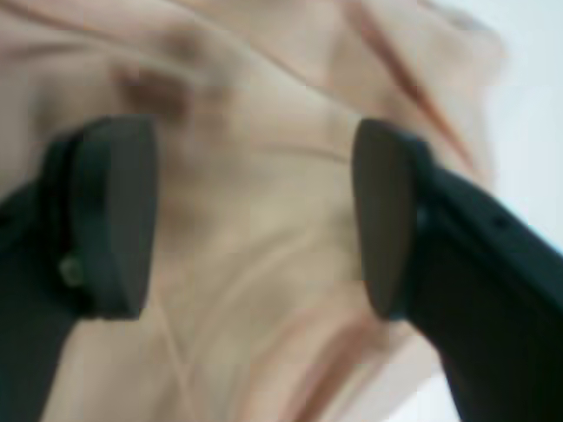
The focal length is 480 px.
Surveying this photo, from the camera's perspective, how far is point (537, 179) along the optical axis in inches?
8.88

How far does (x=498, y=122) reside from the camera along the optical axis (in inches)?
8.73

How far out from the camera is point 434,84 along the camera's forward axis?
0.214 meters

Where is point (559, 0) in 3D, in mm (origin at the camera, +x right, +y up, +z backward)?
(132, 101, -228)

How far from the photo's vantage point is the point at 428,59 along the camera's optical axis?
0.699 feet

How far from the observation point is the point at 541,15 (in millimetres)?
226

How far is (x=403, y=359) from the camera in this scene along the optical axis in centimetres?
21.2

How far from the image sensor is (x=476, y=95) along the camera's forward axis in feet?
0.720

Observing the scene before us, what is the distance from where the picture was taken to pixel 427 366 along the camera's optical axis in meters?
0.215

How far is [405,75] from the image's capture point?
21.0 centimetres

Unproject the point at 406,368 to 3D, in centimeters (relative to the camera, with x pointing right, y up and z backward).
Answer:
(5.3, -6.7, -21.2)
